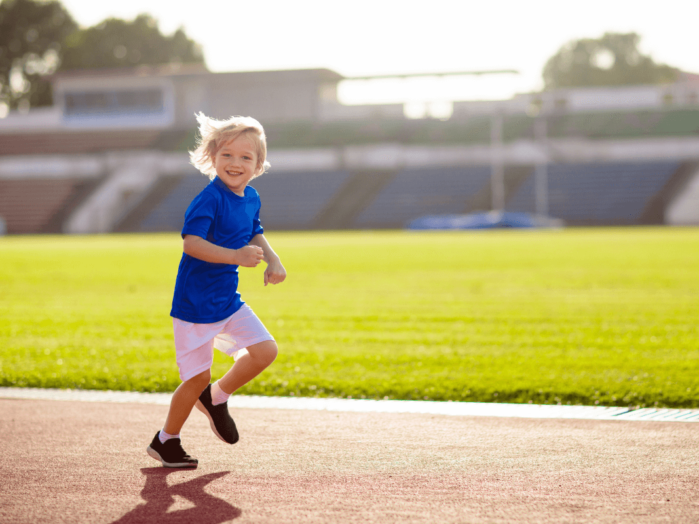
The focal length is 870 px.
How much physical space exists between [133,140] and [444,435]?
57.7 metres

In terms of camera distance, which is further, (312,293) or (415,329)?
(312,293)

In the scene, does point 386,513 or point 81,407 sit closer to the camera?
point 386,513

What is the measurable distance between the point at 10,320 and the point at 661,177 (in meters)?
43.5

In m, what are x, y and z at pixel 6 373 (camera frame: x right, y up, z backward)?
(-2.79, -0.90, -7.03)

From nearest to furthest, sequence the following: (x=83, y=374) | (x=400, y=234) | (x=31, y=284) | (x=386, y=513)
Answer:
(x=386, y=513) < (x=83, y=374) < (x=31, y=284) < (x=400, y=234)

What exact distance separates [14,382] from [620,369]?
15.6 ft

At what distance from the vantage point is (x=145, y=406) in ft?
18.8

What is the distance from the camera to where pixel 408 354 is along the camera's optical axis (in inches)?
312

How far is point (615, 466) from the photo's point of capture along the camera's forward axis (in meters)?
4.20

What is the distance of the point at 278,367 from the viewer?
7268 millimetres

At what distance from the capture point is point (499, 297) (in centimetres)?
1278

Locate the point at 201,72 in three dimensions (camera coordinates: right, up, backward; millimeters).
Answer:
(-10075, 12905, -59043)

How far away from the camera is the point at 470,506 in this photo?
3.62 metres

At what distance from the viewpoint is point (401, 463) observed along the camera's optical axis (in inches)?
170

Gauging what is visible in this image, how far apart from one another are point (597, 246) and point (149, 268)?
13164mm

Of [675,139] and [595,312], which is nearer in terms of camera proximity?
[595,312]

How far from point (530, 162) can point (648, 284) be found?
39328 mm

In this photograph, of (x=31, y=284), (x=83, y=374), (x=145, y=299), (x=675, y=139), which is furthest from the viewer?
(x=675, y=139)

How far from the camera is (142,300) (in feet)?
42.2

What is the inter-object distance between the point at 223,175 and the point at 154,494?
1521 mm

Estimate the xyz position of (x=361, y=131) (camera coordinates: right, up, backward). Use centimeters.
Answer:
(82, 854, -5718)

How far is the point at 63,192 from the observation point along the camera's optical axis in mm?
53682
